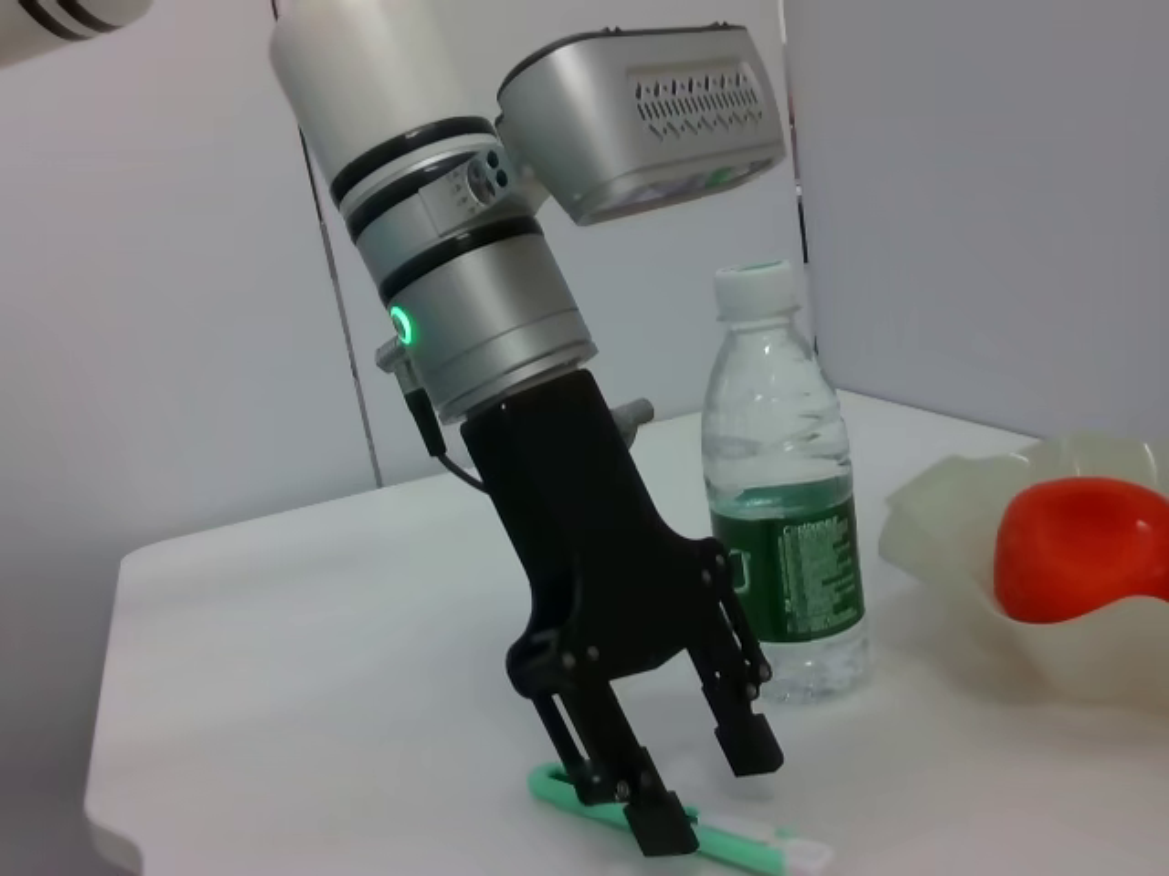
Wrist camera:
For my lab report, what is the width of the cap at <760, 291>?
0.020 metres
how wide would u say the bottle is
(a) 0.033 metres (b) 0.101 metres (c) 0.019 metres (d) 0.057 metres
d
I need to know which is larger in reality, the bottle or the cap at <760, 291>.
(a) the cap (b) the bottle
b
